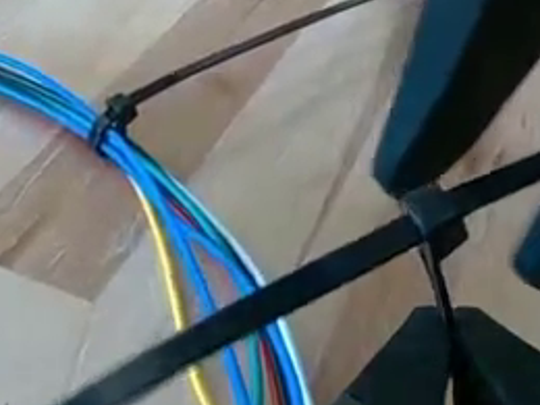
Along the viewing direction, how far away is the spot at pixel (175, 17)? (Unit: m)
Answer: 0.280 m
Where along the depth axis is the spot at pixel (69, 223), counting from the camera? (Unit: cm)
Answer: 20.2 cm
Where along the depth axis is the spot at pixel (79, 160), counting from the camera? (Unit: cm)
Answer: 21.9 cm
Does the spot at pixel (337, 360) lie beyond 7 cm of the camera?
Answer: yes
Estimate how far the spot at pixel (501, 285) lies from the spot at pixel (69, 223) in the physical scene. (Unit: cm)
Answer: 12.7 cm
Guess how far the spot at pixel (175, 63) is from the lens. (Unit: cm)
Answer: 25.9 cm
